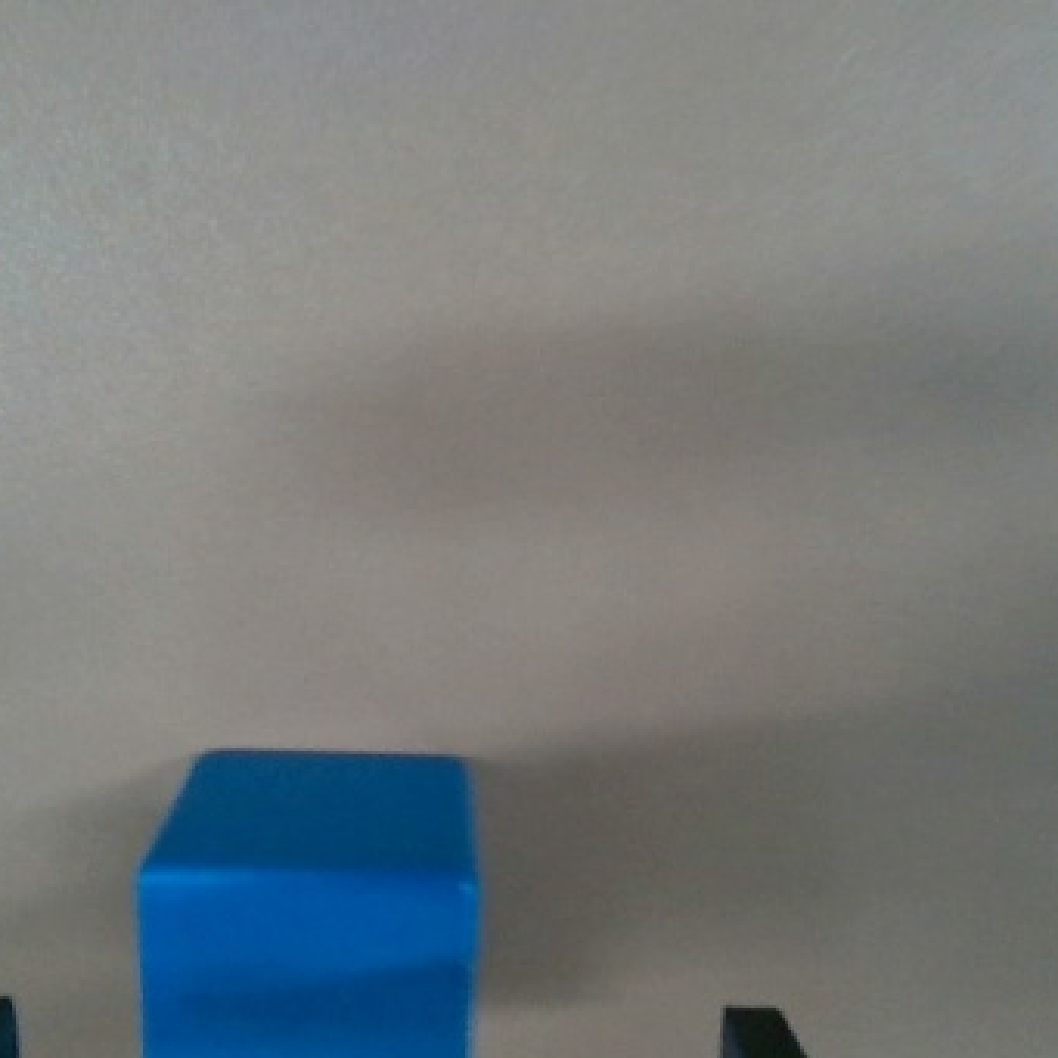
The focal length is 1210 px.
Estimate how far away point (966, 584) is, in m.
0.22
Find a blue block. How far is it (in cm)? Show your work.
Location: (314, 994)
Endpoints: (138, 954), (476, 954)
Size in pixels = 476 − 138 = 338 px
Real size ≈ 5.0 cm
Depth = focal length × real size ÷ size in pixels = 1210 × 5.0 ÷ 338 = 17.9 cm
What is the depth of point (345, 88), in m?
0.19
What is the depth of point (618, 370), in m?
0.20
